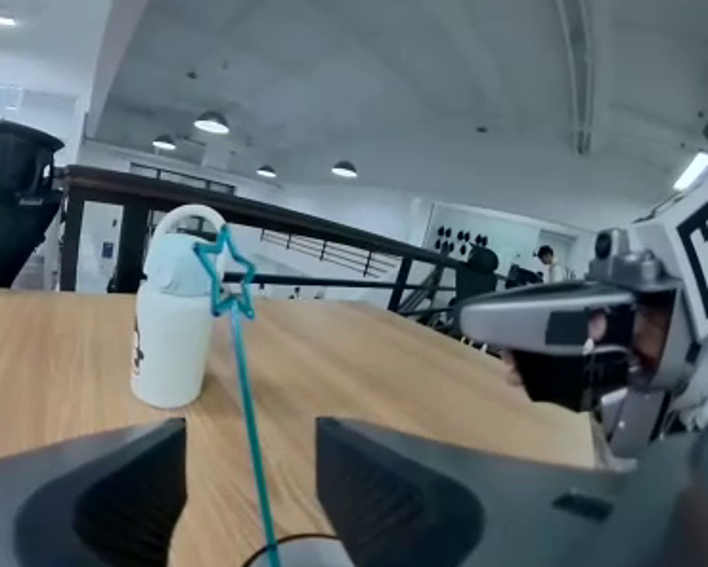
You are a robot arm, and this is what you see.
estimated 3D distance, the spot at 113,45 to the white bottle at pixel 169,347 = 269 cm
farther of the spot at 228,399 and the white bottle at pixel 169,347 = The spot at 228,399
the spot at 37,48/the spot at 113,45 closer to camera = The spot at 113,45
farther-by the spot at 198,98 vs the spot at 268,50 = 107 cm
the spot at 177,50 distance from the spot at 152,286 = 480 cm
camera distance the spot at 177,50 minus the spot at 152,286 = 267 cm
